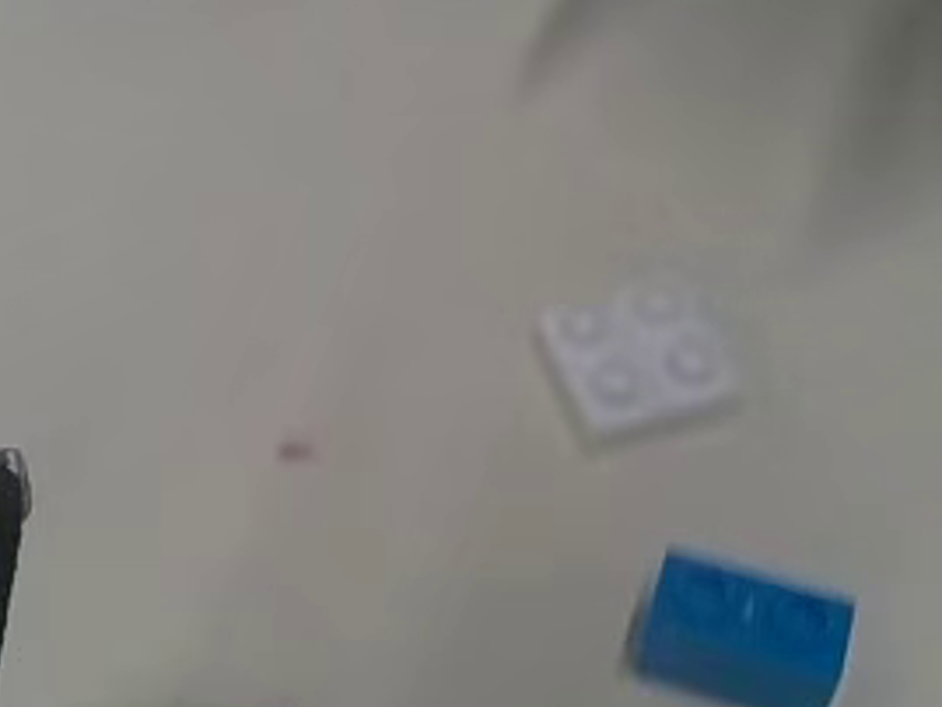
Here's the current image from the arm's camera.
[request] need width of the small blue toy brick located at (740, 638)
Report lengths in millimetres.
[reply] 21
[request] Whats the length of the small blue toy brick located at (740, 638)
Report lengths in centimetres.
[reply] 3.2
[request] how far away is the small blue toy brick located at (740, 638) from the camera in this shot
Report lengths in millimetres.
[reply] 224
